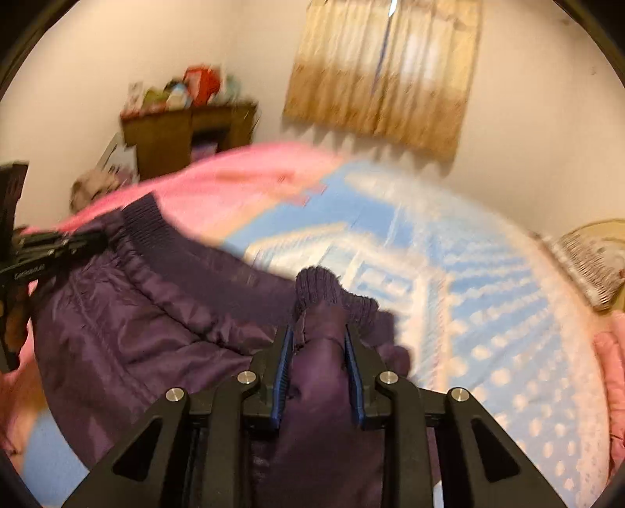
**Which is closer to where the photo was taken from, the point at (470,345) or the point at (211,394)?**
point at (211,394)

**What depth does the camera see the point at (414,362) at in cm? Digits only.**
23.3

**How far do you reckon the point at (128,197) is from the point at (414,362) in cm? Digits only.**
60.1

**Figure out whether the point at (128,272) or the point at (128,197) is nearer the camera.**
point at (128,272)

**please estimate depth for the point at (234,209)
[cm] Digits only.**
42.7

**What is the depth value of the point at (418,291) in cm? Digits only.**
33.1

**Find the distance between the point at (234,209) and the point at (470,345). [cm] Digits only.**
44.4

